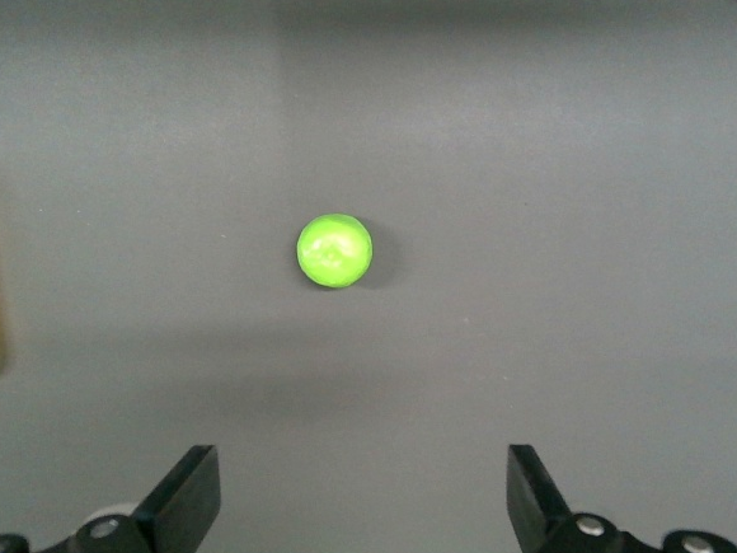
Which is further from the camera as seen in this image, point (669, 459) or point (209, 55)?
point (669, 459)

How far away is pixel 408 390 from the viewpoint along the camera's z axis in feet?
1.92

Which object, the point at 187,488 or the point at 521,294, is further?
the point at 521,294

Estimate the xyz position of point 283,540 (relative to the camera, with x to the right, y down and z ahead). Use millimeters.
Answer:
(-109, 341, 626)

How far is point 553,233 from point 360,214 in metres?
0.22

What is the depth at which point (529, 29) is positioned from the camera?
51.0 cm

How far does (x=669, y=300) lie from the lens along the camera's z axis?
55.2 cm

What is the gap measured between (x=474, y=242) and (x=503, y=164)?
9.0cm

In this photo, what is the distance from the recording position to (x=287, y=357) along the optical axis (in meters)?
0.58

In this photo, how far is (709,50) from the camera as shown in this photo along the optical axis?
50.5cm

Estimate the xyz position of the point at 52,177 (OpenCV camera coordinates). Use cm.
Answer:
(-35.1, -11.0, 55.7)

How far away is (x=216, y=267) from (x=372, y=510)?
1.174 feet

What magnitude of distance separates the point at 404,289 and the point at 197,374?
0.878 feet

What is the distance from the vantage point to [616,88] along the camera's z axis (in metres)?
0.52

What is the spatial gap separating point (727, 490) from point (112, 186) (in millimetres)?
823

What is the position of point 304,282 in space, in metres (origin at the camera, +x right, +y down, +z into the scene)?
(-0.073, 0.008, 0.566)

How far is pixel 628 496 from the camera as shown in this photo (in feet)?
1.96

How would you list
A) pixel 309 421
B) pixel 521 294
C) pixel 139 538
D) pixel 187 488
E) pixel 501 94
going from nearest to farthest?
pixel 139 538 → pixel 187 488 → pixel 501 94 → pixel 521 294 → pixel 309 421

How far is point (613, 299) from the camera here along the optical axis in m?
0.56

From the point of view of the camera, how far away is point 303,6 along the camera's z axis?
51.6cm

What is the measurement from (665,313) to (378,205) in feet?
1.17

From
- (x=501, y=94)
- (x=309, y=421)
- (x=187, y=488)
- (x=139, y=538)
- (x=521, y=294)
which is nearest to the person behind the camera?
(x=139, y=538)

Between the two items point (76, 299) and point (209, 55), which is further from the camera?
point (76, 299)
